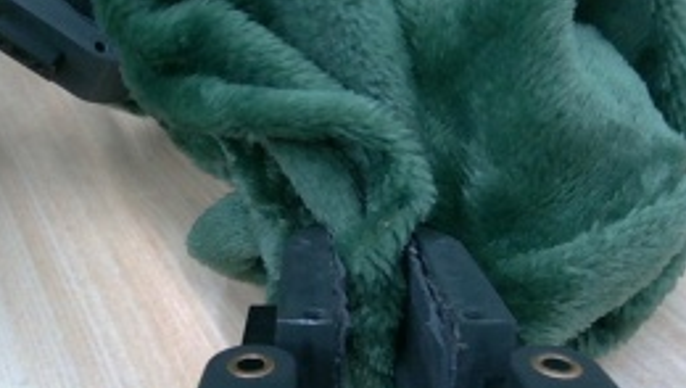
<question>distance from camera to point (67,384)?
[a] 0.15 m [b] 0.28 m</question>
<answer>[a] 0.15 m</answer>
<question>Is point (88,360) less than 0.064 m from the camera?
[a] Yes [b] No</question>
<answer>[b] No</answer>
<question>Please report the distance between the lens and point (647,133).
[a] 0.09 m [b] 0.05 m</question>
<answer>[a] 0.09 m</answer>
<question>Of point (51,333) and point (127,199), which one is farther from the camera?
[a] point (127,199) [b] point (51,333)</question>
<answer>[a] point (127,199)</answer>
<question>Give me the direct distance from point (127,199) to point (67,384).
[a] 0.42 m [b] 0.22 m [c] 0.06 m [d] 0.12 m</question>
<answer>[c] 0.06 m</answer>
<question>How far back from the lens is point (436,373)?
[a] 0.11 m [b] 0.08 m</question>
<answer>[b] 0.08 m</answer>
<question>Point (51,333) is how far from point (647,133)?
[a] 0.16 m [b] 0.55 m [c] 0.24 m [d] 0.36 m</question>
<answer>[a] 0.16 m</answer>
